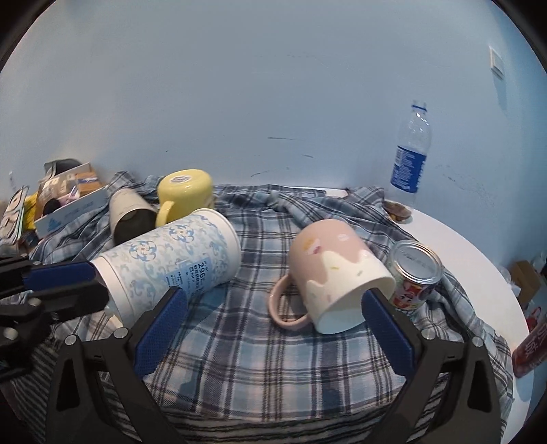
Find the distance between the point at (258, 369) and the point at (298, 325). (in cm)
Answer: 6
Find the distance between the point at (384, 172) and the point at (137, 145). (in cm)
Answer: 61
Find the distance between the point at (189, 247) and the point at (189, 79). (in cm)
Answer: 38
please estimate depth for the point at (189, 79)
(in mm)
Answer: 337
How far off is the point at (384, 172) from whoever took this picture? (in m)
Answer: 0.45
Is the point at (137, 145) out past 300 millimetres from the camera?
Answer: yep
